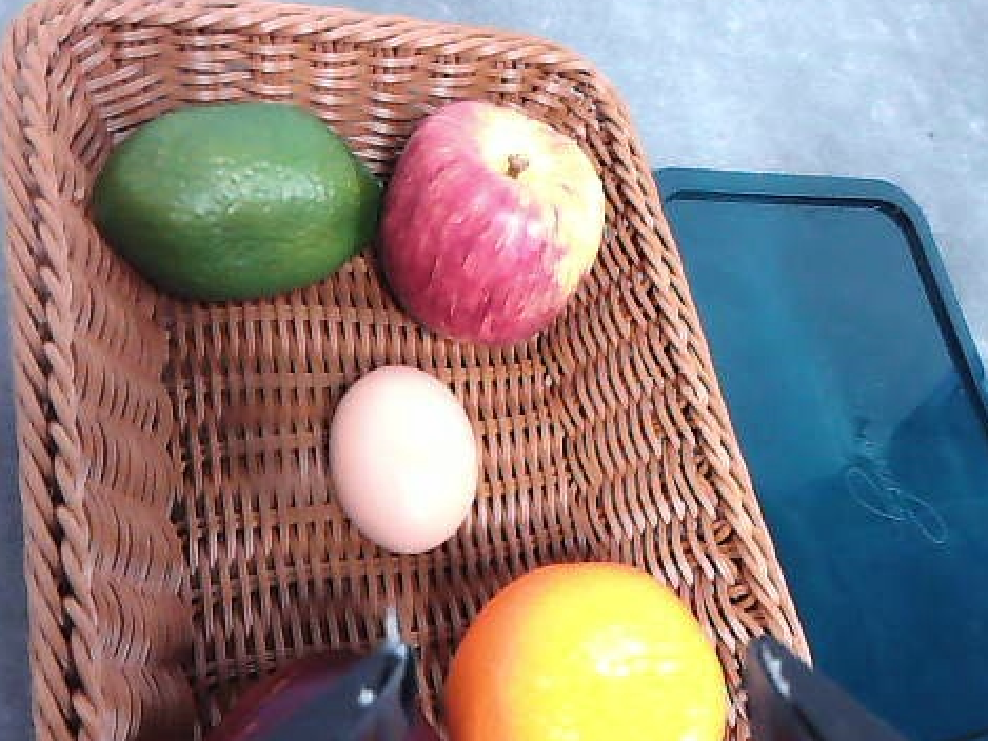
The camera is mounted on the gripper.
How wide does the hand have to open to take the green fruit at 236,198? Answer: 2.2 in
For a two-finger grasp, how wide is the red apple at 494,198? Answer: 2.6 in
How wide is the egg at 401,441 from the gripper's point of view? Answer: 1.7 in
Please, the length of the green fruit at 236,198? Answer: 3.2 in
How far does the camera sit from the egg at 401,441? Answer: 10.9 in
